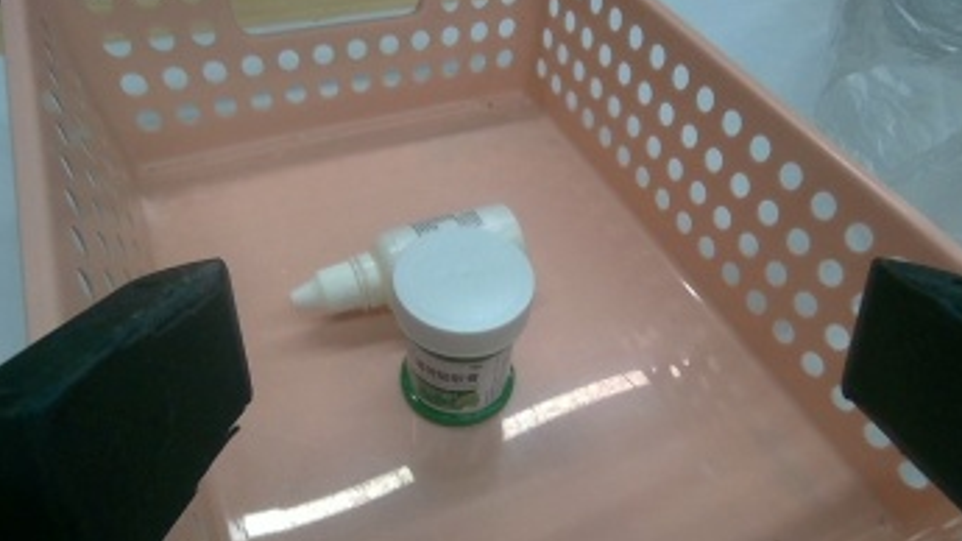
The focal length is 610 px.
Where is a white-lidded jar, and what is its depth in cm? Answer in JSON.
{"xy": [464, 280], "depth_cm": 17.3}
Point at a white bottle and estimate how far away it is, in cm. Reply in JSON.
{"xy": [349, 285], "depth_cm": 20.8}
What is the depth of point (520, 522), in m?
0.187
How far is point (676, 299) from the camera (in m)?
0.248
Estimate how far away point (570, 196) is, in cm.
27.9
